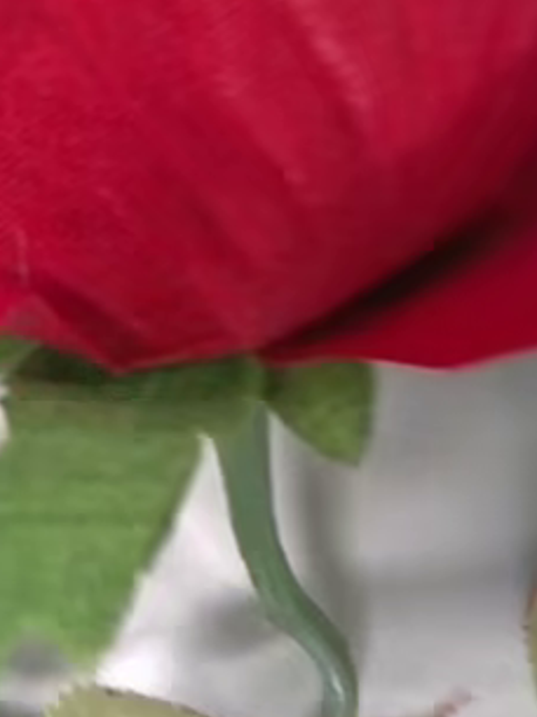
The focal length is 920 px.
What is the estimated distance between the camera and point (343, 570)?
0.117 metres

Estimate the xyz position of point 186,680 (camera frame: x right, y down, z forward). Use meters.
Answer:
(-0.010, 0.040, 0.119)

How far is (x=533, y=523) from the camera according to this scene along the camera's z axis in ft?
0.383

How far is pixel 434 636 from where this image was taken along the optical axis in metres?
0.121

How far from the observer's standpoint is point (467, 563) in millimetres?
118

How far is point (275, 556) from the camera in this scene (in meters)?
0.116

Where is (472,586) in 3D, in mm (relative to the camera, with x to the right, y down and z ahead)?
(25, 28, 119)

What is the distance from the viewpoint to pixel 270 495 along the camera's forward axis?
0.371 ft

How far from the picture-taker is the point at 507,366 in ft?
0.359

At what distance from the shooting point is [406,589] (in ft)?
0.388

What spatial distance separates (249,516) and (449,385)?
29 mm

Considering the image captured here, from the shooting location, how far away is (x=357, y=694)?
122mm

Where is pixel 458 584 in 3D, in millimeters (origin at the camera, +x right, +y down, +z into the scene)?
(23, 28, 119)
